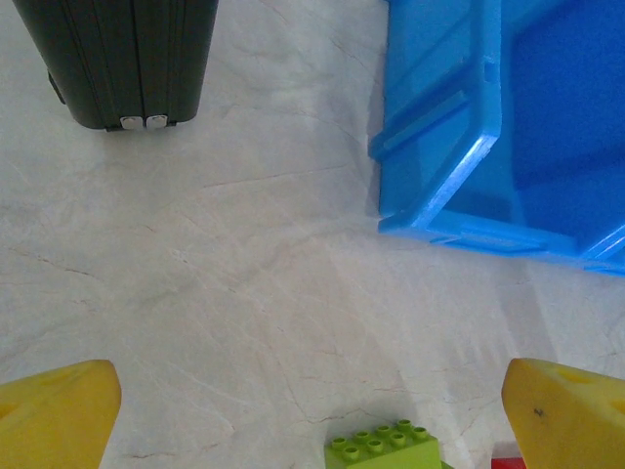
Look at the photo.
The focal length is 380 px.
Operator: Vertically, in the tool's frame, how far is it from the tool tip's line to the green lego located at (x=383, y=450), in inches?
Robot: down by 5.5 inches
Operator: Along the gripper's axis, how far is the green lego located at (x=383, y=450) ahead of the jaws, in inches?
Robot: 3.1 inches
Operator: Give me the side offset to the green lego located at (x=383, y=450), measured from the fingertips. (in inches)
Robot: right by 1.8 inches
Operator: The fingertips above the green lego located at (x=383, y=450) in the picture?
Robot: yes
